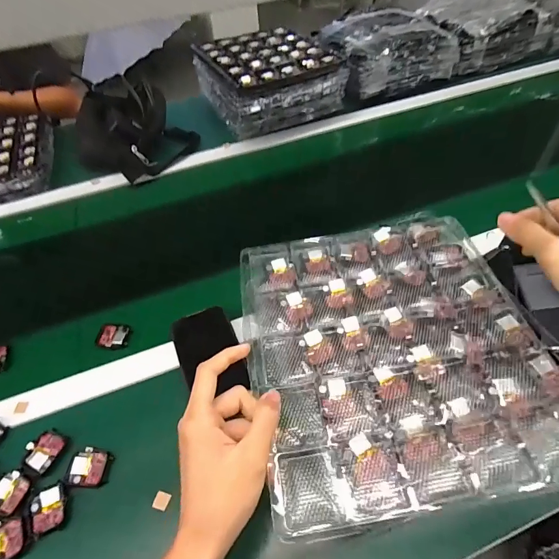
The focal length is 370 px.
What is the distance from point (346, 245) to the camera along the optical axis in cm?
47.2

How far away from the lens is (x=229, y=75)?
2.507ft

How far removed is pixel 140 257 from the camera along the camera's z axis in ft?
2.520

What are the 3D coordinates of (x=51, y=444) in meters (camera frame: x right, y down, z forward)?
(-0.262, 0.190, 0.427)

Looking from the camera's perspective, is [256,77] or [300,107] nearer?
[256,77]

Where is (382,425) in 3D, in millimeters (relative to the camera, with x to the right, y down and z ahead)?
(90, 129, 327)

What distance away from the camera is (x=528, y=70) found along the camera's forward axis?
40.86 inches

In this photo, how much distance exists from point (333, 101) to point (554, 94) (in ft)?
2.553

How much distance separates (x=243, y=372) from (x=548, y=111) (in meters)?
1.363

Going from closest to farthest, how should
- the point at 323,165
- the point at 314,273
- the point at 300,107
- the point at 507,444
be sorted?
the point at 507,444 → the point at 314,273 → the point at 300,107 → the point at 323,165

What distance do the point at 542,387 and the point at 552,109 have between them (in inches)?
48.04

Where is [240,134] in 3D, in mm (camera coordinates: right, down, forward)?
(-87, -320, 819)

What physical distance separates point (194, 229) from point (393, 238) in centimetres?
50.6

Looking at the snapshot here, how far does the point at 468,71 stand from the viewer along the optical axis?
0.946 meters

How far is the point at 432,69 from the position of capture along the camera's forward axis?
2.931ft

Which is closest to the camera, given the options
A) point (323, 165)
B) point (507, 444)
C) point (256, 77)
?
point (507, 444)

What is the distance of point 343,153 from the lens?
2.996 ft

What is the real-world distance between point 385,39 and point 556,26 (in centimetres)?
51.1

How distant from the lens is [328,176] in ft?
3.051

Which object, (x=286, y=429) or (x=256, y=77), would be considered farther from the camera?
(x=256, y=77)

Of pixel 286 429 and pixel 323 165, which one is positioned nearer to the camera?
pixel 286 429

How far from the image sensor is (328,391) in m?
0.351

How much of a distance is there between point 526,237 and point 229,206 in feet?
2.207
